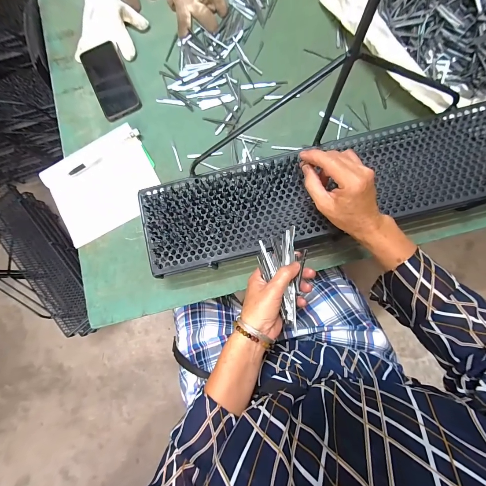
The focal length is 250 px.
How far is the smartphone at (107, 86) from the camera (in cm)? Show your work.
Edge pixels: (95, 46), (125, 115)
Real size parallel to the image plane ≈ 15.1 cm
Apparent size = sqrt((125 - 95)^2 + (115 - 46)^2) = 75 px
Distance from the camera = focal length * real size / apparent size = 250 * 15.1 / 75 = 50.3 cm
